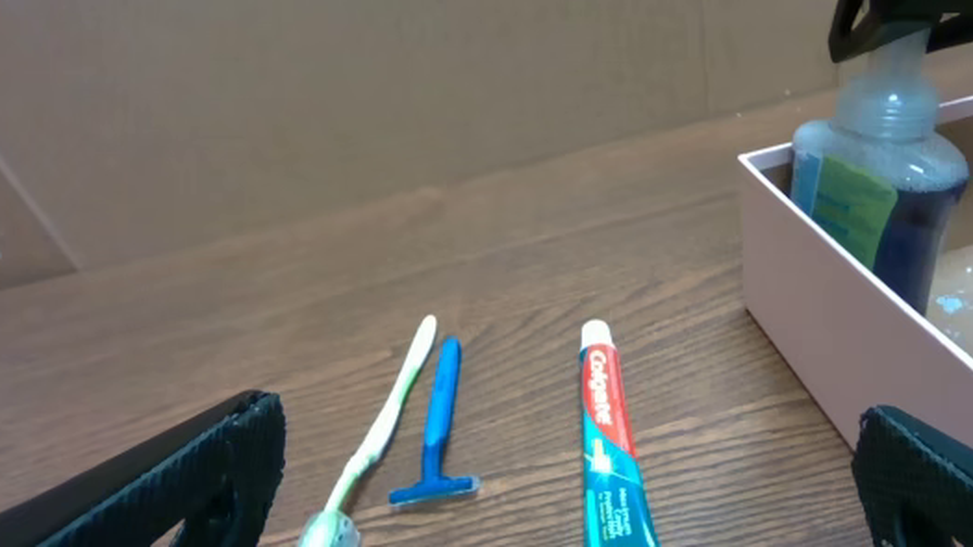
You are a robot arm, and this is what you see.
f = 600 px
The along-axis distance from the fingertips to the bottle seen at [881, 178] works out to 16.8 centimeters.
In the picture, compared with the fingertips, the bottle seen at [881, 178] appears higher.
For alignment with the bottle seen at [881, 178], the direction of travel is right.
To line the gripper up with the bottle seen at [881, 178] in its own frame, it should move 13.5 centimeters right and 2.7 centimeters down.
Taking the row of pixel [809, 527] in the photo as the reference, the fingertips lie above it.
